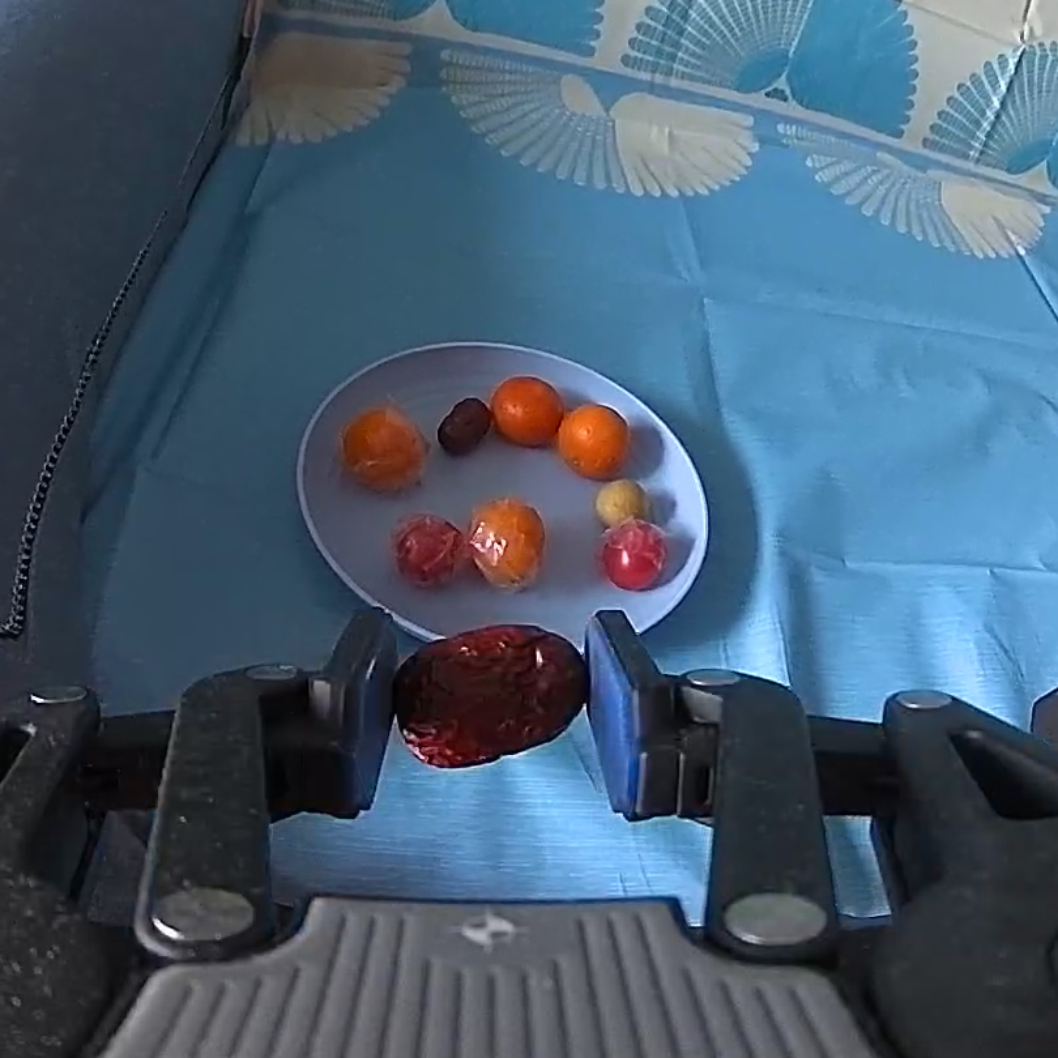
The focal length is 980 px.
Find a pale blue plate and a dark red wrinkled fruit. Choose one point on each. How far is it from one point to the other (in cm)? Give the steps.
Pale blue plate: at (329, 486), depth ≈ 44.0 cm
Dark red wrinkled fruit: at (482, 698), depth ≈ 13.5 cm
Gap across the image ≈ 7.4 cm
Depth gap = 44.0 - 13.5 = 30.5 cm
Distance = √(gap across the image² + depth gap²) = √(7.4² + 30.5²) = 31.4 cm
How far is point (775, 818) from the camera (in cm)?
7.4
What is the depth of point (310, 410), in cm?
48.3
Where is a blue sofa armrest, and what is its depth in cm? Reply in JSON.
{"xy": [3, 153], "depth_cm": 38.2}
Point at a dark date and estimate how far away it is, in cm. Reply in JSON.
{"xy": [463, 423], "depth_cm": 48.4}
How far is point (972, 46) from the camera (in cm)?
76.1
